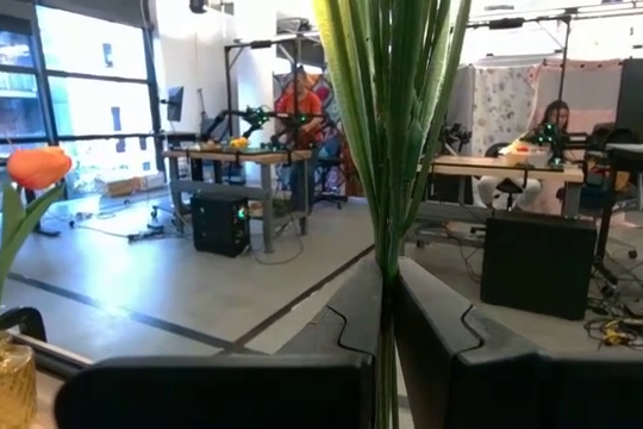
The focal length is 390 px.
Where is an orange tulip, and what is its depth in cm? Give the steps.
Pixel: (37, 166)
Opposite edges: (37, 149), (41, 188)
Size in the image = sqrt((41 - 37)^2 + (188 - 149)^2) = 39 px
Physical size ≈ 3.4 cm
Distance from the camera = focal length * physical size / size in the image = 390 * 3.4 / 39 = 34.0 cm
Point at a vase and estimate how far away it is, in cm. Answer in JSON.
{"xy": [7, 393], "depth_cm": 38.7}
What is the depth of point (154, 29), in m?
4.736
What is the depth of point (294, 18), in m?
4.741
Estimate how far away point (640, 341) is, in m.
2.111
